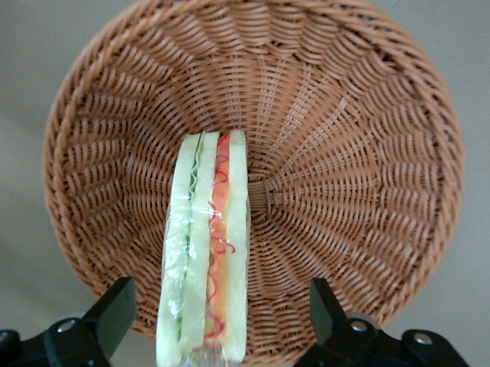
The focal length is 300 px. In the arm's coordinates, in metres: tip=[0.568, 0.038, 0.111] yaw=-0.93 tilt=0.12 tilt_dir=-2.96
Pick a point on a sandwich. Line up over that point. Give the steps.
Sandwich: pixel (205, 252)
Where the gripper would land: (226, 275)
Error right in the image ≈ -0.012 m
Error up in the image ≈ 0.012 m
Image right, in the arm's axes = (cos(yaw), sin(yaw)) = (cos(-0.93), sin(-0.93)) = (0.598, -0.802)
Image up, in the arm's axes = (-sin(yaw), cos(yaw)) = (0.802, 0.598)
Move = error right * image right + error up * image up = -0.012 * (0.598, -0.802) + 0.012 * (0.802, 0.598) = (0.002, 0.017) m
New position = tip + move = (0.568, 0.038) + (0.002, 0.017) = (0.570, 0.055) m
Distance to move = sqrt(0.002^2 + 0.017^2) = 0.017 m
Lined up before moving (within 0.02 m)? 0.017 < 0.02, so yes
